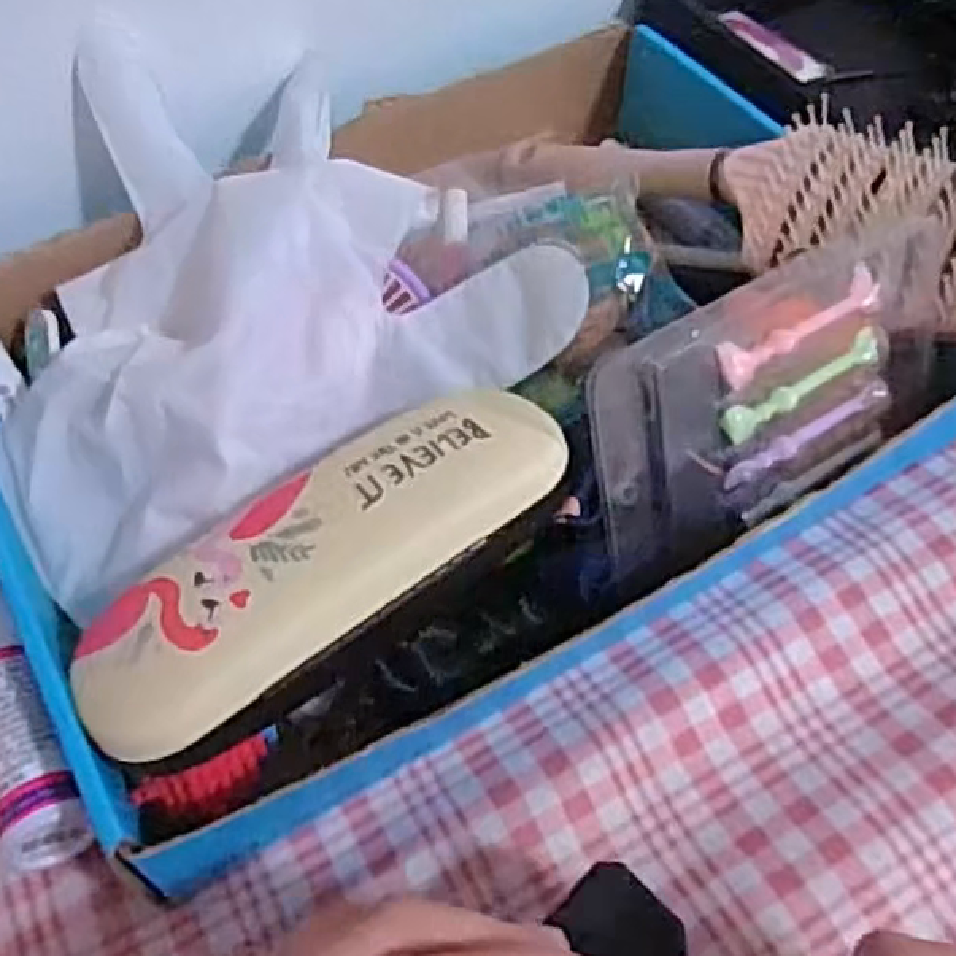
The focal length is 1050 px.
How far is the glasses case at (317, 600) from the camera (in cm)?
30.4
